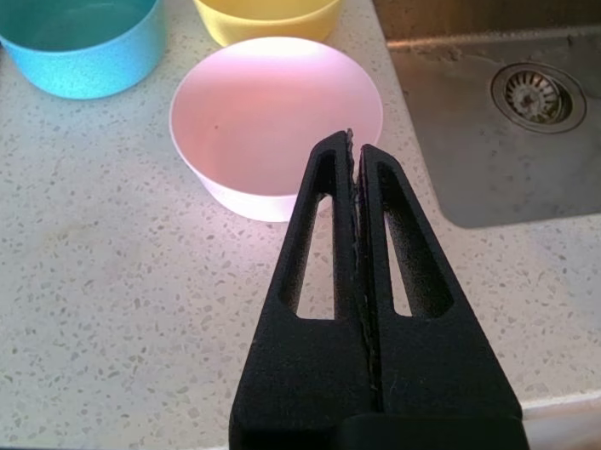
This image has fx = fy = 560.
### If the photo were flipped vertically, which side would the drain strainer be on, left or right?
Right.

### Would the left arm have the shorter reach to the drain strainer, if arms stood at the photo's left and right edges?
No.

